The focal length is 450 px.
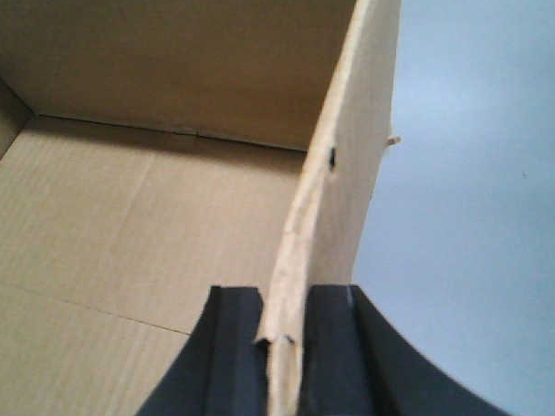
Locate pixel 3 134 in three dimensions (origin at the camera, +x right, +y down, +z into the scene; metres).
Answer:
(-0.233, -0.063, 0.387)

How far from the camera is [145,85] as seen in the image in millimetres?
324

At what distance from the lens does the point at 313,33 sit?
0.792 feet

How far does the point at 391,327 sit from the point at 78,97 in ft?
1.127

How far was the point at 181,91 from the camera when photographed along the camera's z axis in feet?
1.047

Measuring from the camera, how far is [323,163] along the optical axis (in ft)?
0.359

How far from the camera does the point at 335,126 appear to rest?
0.378ft

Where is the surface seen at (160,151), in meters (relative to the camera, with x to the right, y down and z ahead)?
(-0.095, -0.046, 0.365)

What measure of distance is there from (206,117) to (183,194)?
0.201 feet

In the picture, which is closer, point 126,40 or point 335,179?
point 335,179

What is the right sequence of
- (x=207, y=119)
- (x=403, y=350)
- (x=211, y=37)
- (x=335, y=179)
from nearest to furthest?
(x=403, y=350) < (x=335, y=179) < (x=211, y=37) < (x=207, y=119)

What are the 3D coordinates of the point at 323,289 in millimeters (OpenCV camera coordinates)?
(11, 19, 104)

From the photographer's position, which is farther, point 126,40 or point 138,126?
point 138,126

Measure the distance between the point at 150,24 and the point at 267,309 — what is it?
236 millimetres

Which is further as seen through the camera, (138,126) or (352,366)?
(138,126)

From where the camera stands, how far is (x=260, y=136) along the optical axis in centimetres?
34.0

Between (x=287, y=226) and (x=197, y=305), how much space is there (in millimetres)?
214

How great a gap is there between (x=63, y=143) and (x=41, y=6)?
0.130 metres

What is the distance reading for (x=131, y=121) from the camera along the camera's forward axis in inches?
14.60

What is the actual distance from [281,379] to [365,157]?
0.511 ft

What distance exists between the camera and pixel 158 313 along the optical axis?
0.300 m

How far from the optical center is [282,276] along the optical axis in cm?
9.5

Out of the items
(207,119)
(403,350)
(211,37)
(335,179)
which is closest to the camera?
(403,350)
